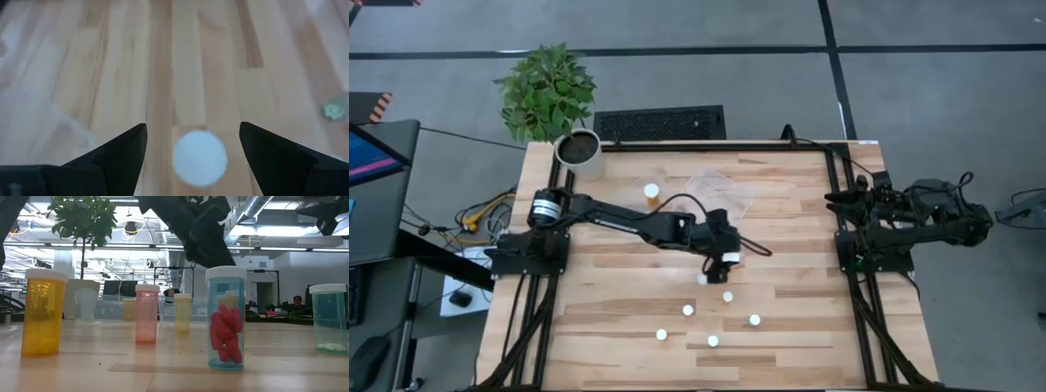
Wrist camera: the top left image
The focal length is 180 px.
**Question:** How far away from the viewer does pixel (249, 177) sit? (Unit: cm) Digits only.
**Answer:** 19.4

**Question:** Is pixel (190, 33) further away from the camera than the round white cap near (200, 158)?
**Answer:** yes

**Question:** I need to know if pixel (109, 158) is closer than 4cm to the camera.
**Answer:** no

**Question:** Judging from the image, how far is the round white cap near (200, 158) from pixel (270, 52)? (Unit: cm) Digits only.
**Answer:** 19.9

